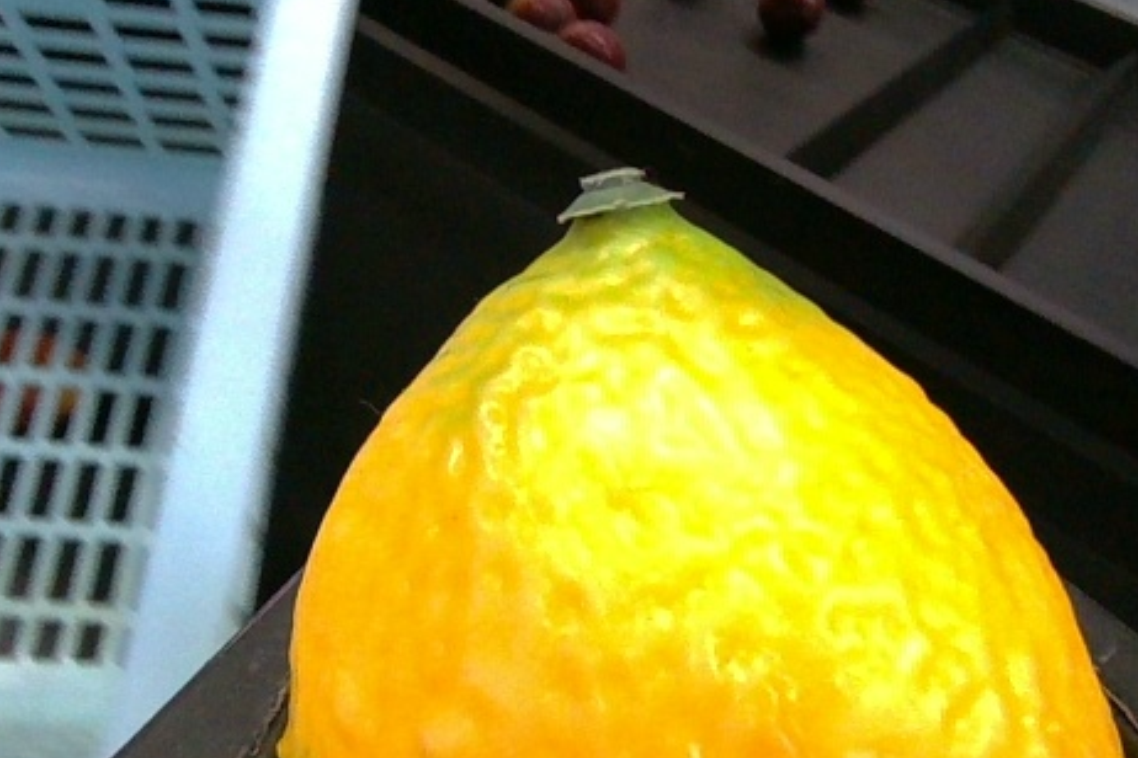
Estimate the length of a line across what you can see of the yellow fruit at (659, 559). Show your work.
True span ≈ 5.4 cm
Opposite edges: (311, 559), (1045, 559)
Span in pixels = 1045 - 311 = 734 px
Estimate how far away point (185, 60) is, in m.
0.331
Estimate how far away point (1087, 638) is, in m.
0.073
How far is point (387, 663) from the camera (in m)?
0.063
